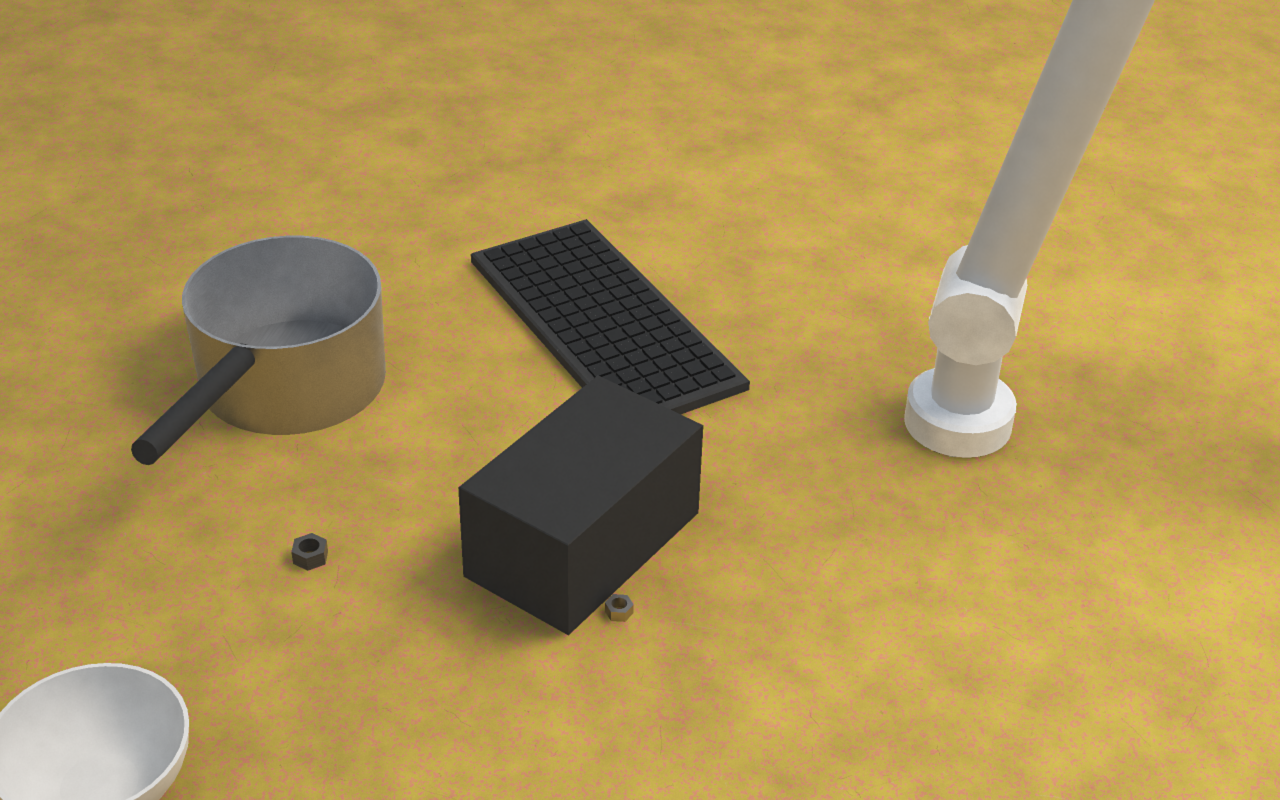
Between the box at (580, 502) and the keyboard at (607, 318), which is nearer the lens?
The box.
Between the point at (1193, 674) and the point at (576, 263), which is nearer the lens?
The point at (1193, 674).
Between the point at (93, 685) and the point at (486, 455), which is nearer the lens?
The point at (93, 685).
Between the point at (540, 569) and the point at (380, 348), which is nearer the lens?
The point at (540, 569).
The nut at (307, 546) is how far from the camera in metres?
Roughly 1.40 meters.
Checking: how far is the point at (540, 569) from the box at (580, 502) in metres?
Roughly 0.06 meters.
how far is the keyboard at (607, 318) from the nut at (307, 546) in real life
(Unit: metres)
Roughly 0.38 meters.
